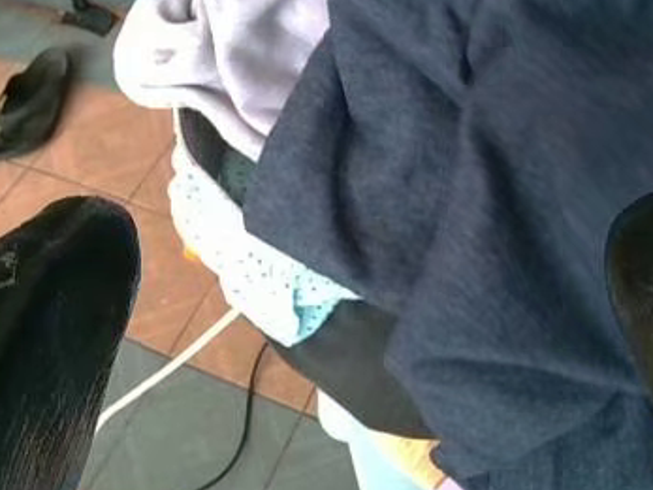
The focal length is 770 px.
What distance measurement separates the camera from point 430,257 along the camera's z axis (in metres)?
0.204

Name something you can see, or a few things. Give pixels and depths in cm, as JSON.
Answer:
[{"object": "lilac cloth", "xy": [238, 0], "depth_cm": 26.6}]

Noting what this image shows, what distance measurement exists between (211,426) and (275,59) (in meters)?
0.703

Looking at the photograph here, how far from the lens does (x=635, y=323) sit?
96 mm

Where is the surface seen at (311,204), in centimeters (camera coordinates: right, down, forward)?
(-0.4, -1.2, 22.7)

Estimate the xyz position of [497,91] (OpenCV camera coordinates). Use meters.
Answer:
(0.041, -0.037, 0.178)

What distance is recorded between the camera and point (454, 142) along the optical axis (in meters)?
0.196

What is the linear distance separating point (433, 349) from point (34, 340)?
144 millimetres

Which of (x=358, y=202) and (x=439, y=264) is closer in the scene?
(x=439, y=264)

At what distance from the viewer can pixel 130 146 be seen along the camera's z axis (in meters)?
1.092

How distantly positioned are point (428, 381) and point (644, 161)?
8.7 centimetres

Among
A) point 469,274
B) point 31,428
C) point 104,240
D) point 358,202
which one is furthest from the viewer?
point 358,202

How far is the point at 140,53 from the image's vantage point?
29.9cm

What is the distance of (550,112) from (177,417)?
0.806 meters

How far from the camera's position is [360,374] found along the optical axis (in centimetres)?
28.2

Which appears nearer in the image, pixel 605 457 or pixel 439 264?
pixel 439 264

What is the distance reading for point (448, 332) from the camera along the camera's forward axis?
0.196 meters

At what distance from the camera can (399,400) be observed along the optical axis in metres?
0.267
